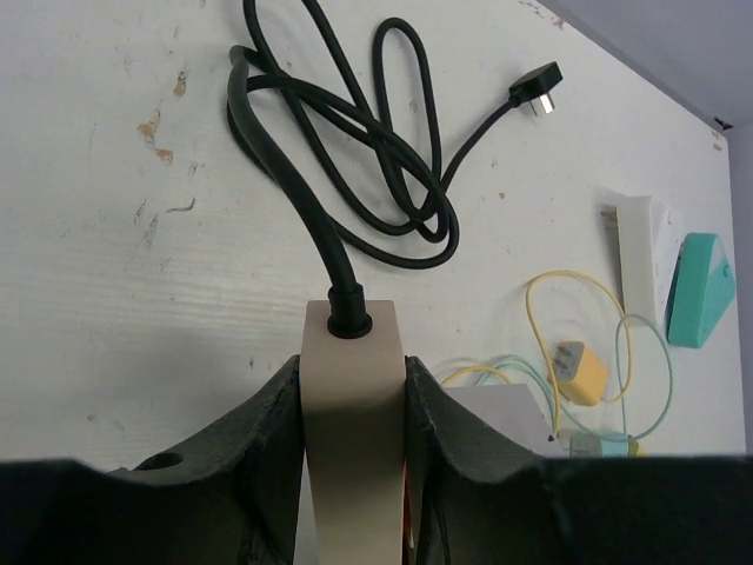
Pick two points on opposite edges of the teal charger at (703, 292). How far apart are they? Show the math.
Physical size ≈ 13.1 cm
Endpoints: (693, 347), (715, 235)
Size in the image = sqrt((715 - 693)^2 + (347 - 235)^2) = 114 px
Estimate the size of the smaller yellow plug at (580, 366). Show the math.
Physical size ≈ 5.5 cm
Endpoints: (580, 341), (580, 404)
Size in the image = 404 - 341 = 63 px
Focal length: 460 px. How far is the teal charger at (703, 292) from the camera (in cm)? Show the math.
Distance = focal length * physical size / size in the image = 460 * 13.1 / 114 = 52.9 cm
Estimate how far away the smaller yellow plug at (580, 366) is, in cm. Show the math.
Distance = focal length * physical size / size in the image = 460 * 5.5 / 63 = 40.2 cm
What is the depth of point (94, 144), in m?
0.22
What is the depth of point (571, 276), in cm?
43.5
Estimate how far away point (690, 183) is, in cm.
61.6
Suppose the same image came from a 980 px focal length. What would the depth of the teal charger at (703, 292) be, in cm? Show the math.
Distance = focal length * physical size / size in the image = 980 * 13.1 / 114 = 112.6 cm
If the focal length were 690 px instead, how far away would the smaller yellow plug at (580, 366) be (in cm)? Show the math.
Distance = focal length * physical size / size in the image = 690 * 5.5 / 63 = 60.2 cm
